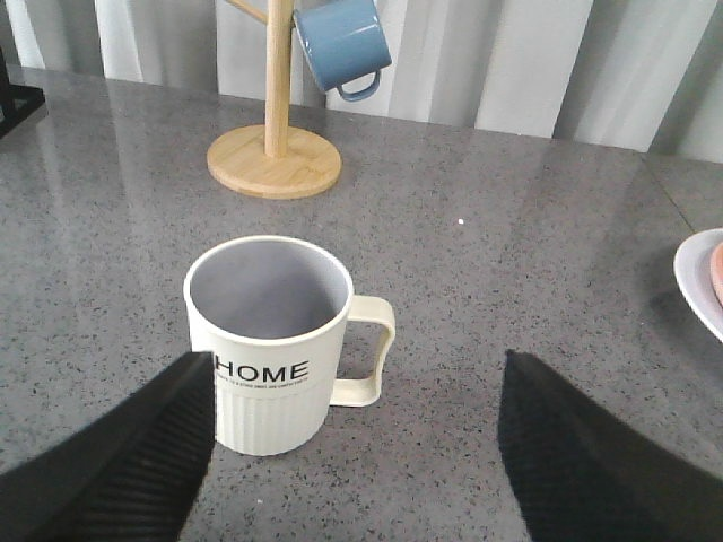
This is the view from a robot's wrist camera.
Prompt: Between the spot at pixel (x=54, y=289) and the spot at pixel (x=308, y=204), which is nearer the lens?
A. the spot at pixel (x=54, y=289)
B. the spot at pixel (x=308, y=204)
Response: A

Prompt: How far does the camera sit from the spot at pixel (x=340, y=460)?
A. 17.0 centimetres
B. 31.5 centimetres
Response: B

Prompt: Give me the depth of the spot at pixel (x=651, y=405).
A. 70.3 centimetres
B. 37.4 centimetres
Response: B

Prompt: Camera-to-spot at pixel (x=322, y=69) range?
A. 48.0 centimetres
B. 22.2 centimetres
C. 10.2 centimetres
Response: A

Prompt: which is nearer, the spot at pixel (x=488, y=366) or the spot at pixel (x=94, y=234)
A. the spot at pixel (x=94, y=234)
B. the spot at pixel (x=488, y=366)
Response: B

